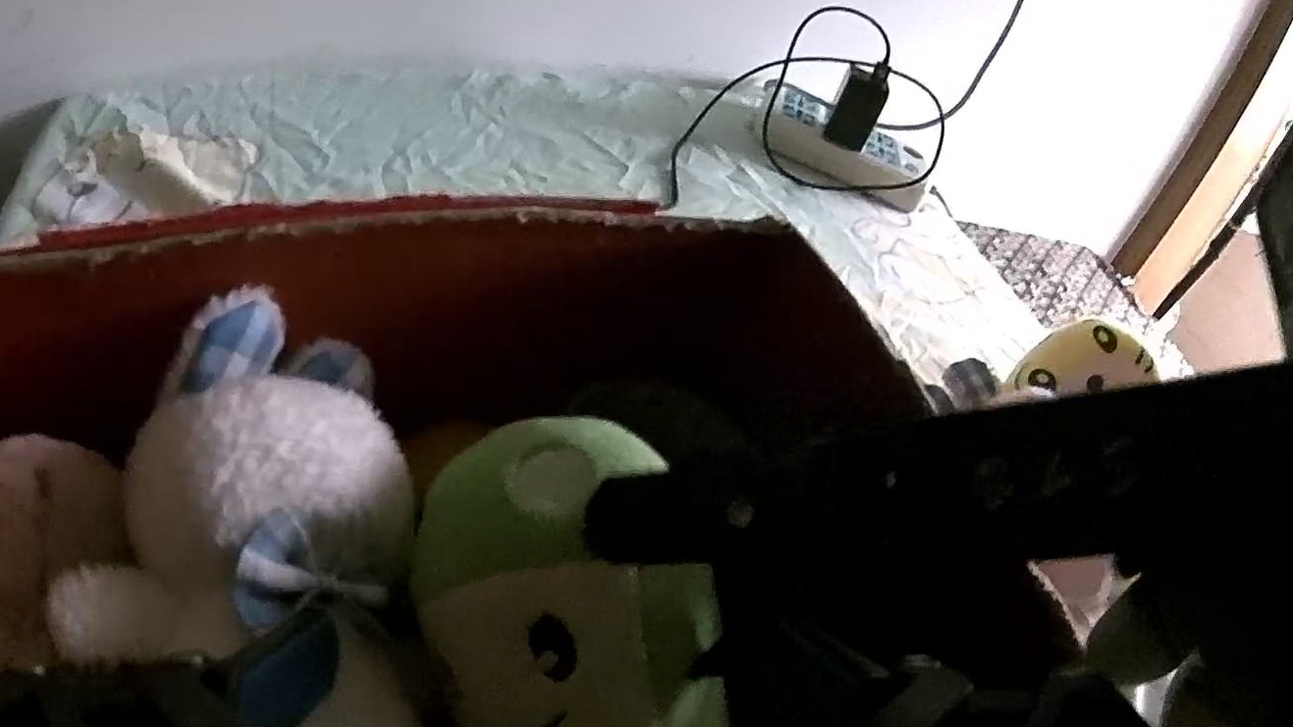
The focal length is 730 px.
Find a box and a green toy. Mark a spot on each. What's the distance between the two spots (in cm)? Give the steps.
Box: pixel (489, 310), depth ≈ 22.7 cm
Green toy: pixel (565, 650), depth ≈ 14.7 cm
Offset in the image plane ≈ 8.8 cm
Depth offset = 22.7 - 14.7 = 8.0 cm
Straight-line distance = √(offset in the image plane² + depth offset²) = √(8.8² + 8.0²) = 11.9 cm
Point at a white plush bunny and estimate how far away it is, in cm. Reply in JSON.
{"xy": [266, 492], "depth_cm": 14.0}
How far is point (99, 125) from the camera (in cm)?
40.8
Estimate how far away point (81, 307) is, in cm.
16.9
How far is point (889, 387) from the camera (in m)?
0.20
